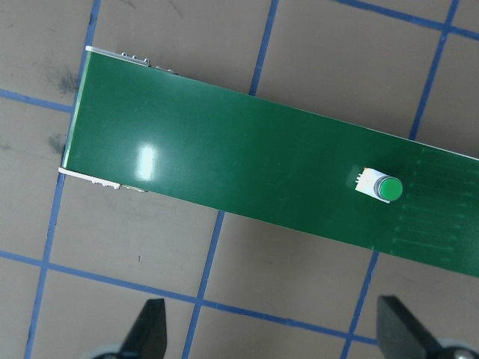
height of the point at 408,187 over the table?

The point at 408,187 is 0.0 inches above the table.

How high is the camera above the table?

The lens's height over the table is 17.2 inches.

